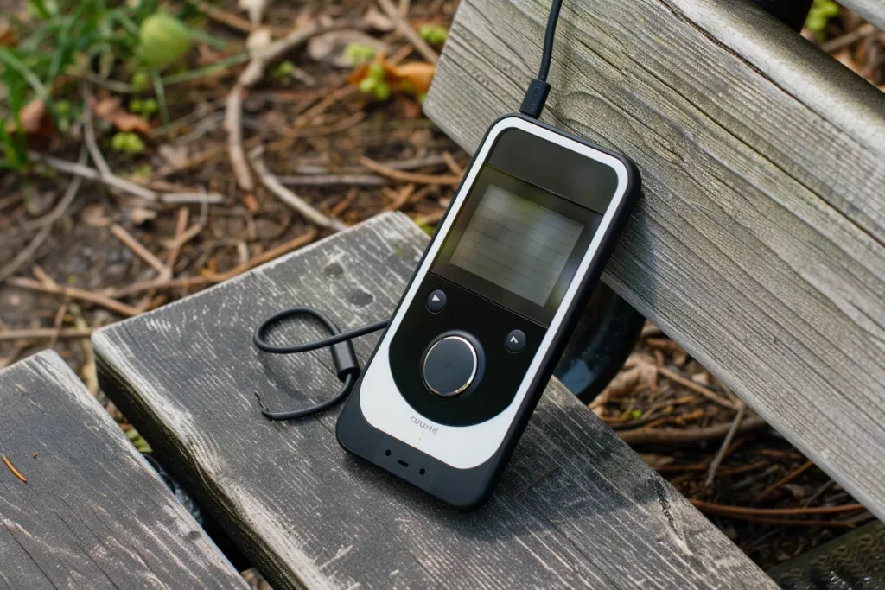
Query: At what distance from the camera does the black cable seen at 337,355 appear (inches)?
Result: 17.7 in
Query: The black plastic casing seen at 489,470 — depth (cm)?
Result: 40.4 cm
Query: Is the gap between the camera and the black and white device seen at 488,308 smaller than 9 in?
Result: no
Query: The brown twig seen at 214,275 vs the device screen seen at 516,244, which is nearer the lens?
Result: the device screen
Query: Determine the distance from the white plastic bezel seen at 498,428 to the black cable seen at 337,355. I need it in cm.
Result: 6.8 cm
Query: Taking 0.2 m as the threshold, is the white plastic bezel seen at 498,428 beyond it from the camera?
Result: yes
